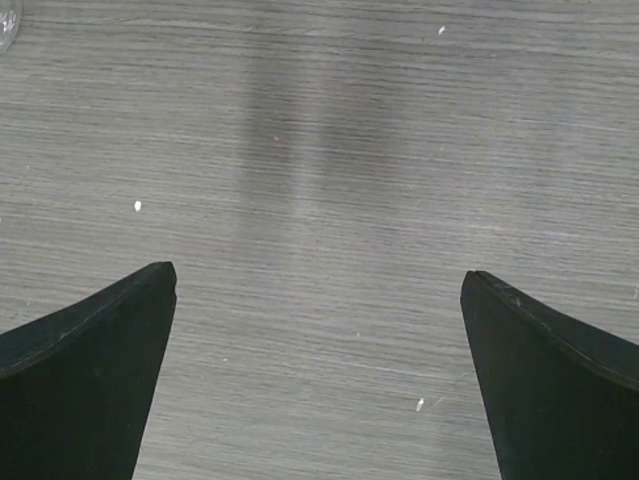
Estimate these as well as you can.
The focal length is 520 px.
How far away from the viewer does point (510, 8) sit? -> In camera coordinates, point (510, 8) has a depth of 0.222 metres.
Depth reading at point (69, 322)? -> The distance between the lens and point (69, 322) is 0.099 metres.
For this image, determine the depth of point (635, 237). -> The estimated depth of point (635, 237) from the camera is 0.247 metres.
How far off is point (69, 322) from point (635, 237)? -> The actual distance between point (635, 237) and point (69, 322) is close to 0.251 metres.
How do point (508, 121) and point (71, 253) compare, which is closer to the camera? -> Looking at point (508, 121) and point (71, 253), what sits nearer the lens is point (508, 121).
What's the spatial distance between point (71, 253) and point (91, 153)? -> The actual distance between point (71, 253) and point (91, 153) is close to 0.058 metres.
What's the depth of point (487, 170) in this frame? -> The distance from the camera to point (487, 170) comes out to 0.245 metres.
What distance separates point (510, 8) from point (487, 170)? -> The distance of point (510, 8) from point (487, 170) is about 0.073 metres.
